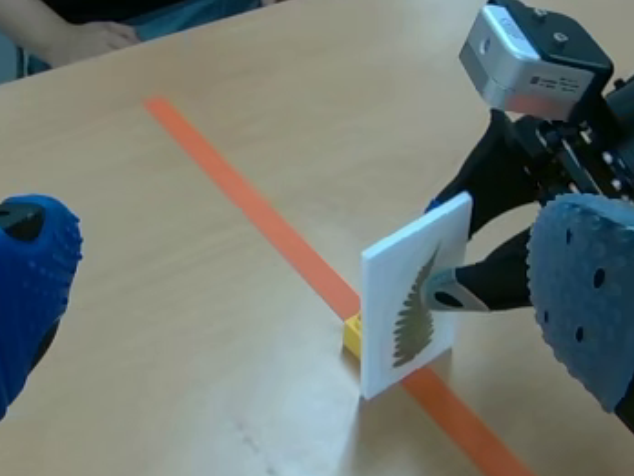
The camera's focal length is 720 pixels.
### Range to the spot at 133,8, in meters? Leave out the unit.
0.925

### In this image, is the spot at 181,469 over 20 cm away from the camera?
Yes.

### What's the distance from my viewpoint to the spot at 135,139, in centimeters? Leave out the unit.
54.7

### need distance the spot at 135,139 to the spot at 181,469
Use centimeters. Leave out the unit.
28.2

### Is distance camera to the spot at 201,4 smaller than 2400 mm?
Yes.

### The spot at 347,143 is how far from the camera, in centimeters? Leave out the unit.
55.4

